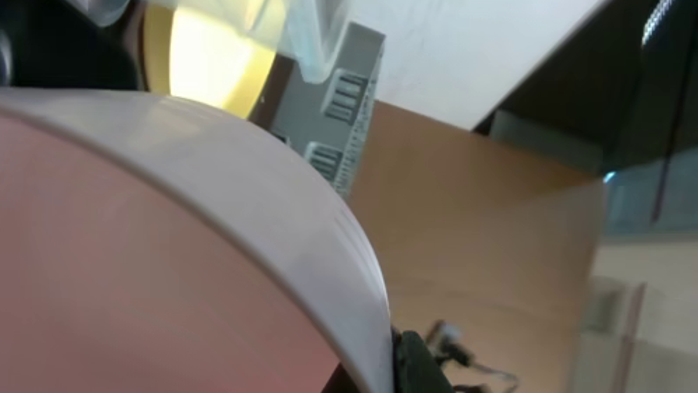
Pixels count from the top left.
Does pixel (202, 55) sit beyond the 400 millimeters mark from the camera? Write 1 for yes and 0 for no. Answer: 0
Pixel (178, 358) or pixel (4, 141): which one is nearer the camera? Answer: Pixel (4, 141) is the nearer one.
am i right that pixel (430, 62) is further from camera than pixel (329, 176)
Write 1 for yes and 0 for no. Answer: 1
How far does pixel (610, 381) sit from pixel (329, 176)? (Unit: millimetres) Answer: I get 2521 millimeters.
